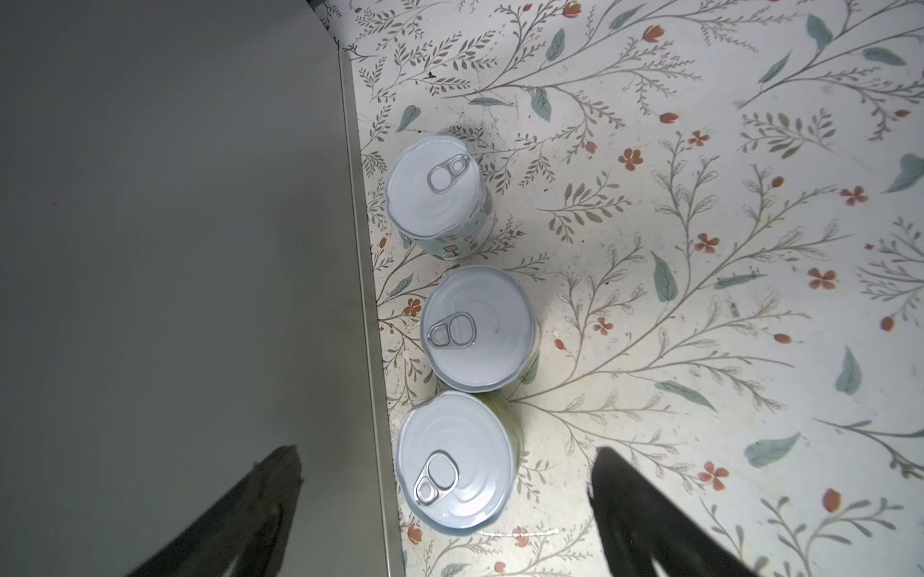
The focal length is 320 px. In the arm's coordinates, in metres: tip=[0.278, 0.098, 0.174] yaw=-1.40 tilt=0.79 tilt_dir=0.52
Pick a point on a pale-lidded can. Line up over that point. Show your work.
Pale-lidded can: at (438, 199)
Where the gripper would land: (501, 420)
Gap right in the picture ≈ -0.037 m
Gap up in the picture ≈ 0.139 m
Picture right, in the arm's axes = (cos(yaw), sin(yaw)) = (cos(-1.40), sin(-1.40)) = (0.170, -0.985)
Picture up, in the arm's axes = (-sin(yaw), cos(yaw)) = (0.985, 0.170)
Move = gap right · picture right + gap up · picture up = -0.037 · (0.170, -0.985) + 0.139 · (0.985, 0.170) = (0.131, 0.060) m
Target = tip + move = (0.278, 0.098) + (0.131, 0.060) = (0.409, 0.158) m
Distance to move = √(0.131² + 0.060²) = 0.144 m
Lined up before the move (within 0.02 m)? 0.144 ≥ 0.02, so no
